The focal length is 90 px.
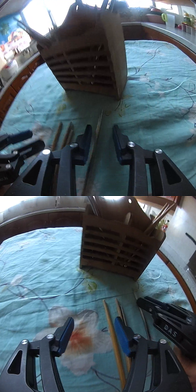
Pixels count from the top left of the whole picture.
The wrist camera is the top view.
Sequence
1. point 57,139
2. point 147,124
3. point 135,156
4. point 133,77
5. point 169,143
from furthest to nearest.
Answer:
1. point 133,77
2. point 57,139
3. point 147,124
4. point 169,143
5. point 135,156

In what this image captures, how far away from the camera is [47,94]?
0.24 metres

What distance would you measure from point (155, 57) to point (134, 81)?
0.14 m

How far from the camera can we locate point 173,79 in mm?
145

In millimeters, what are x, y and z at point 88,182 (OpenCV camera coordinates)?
(-13, 105, 80)

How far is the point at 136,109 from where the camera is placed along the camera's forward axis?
13.1cm

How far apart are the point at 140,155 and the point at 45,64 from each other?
59.7 cm

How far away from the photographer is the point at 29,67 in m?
0.93

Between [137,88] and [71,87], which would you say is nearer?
[137,88]

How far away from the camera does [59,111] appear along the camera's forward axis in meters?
0.18

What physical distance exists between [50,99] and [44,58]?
4.08 inches

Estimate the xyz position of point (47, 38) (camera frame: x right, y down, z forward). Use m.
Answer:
(-0.093, -0.111, 0.125)

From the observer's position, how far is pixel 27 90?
1.038ft

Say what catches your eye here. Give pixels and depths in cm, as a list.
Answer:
- thin stick (98,130): 12.9 cm

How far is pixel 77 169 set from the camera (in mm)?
95

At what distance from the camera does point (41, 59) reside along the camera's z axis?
3.715 ft

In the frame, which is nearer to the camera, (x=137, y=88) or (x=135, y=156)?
(x=135, y=156)
